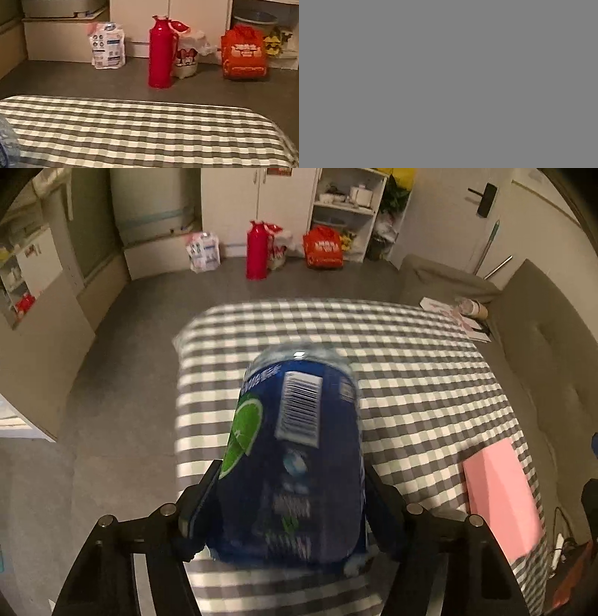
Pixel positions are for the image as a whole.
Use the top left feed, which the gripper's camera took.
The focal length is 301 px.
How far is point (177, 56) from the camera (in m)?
1.517
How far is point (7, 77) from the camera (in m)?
1.577
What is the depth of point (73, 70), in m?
1.657
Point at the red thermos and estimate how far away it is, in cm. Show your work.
Position in the image: (161, 52)
Edge pixels: (158, 89), (165, 17)
Span in the image = √((165 − 158)² + (89 − 17)²) = 72 px
Physical span ≈ 35.9 cm
Distance = focal length × physical span / span in the image = 301 × 35.9 / 72 = 150.1 cm
